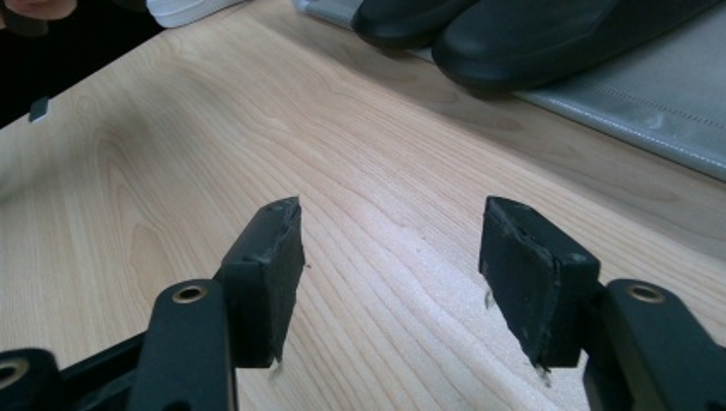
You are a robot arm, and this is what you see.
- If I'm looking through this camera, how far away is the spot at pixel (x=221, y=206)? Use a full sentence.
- The photo places the spot at pixel (x=221, y=206) at a depth of 10.0 inches.
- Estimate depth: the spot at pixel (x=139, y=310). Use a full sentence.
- The depth at the spot at pixel (x=139, y=310) is 8.6 inches.
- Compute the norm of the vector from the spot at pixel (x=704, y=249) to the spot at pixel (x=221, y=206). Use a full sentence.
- The distance from the spot at pixel (x=704, y=249) to the spot at pixel (x=221, y=206) is 10.2 inches.
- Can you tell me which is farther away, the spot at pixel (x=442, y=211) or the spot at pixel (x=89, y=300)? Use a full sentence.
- Out of the spot at pixel (x=442, y=211) and the spot at pixel (x=89, y=300), the one further from the camera is the spot at pixel (x=89, y=300).
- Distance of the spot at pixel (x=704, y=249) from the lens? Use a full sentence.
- From the lens, the spot at pixel (x=704, y=249) is about 6.1 inches away.
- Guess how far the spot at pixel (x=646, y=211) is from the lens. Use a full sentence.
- The estimated depth of the spot at pixel (x=646, y=211) from the camera is 6.8 inches.
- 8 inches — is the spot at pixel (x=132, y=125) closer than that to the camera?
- No
